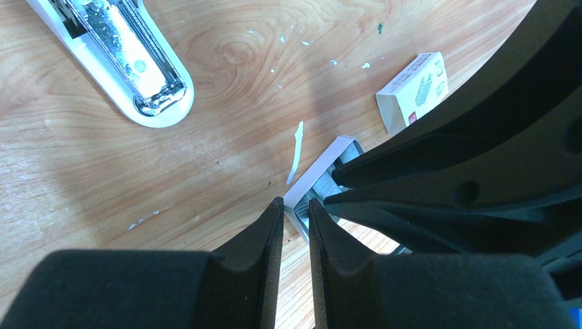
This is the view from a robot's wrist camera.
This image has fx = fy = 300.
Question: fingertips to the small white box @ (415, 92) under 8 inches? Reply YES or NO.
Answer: YES

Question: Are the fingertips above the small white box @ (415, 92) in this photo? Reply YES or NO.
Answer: NO

